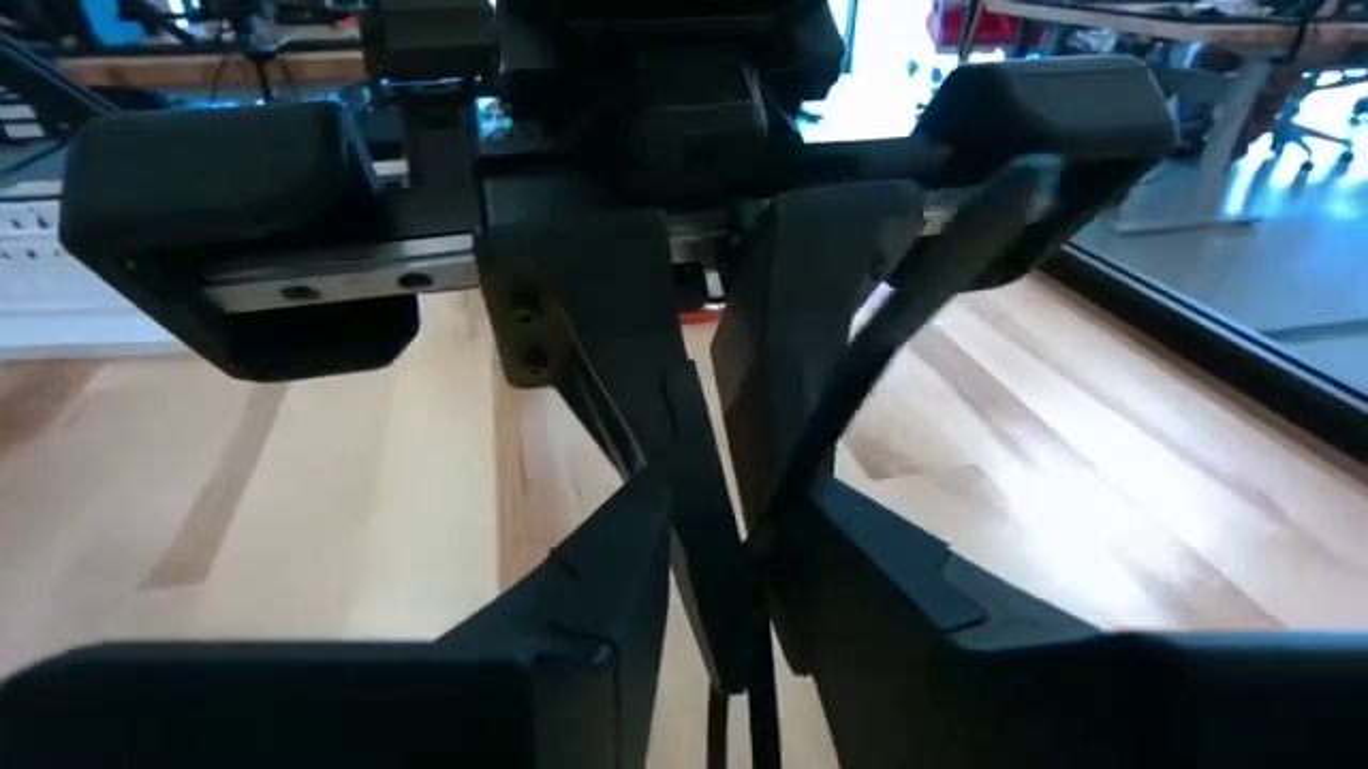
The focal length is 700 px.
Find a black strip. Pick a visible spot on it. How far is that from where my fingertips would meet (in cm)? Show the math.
Where the fingertips would meet: at (751, 505), depth: about 10.9 cm
Black strip: at (1313, 398), depth: about 29.4 cm
Forward = object depth - fingertip depth = 29.4 - 10.9 = 18.5 cm
Right of the fingertips: about 25.9 cm
Down from the fingertips: about -1.4 cm
Distance = sqrt(forward^2 + right^2 + down^2) = sqrt(18.5^2 + 25.9^2 + (-1.4)^2) = 31.9 cm
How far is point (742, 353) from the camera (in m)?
0.132
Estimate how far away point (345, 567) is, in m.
0.229
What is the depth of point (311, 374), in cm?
14.6
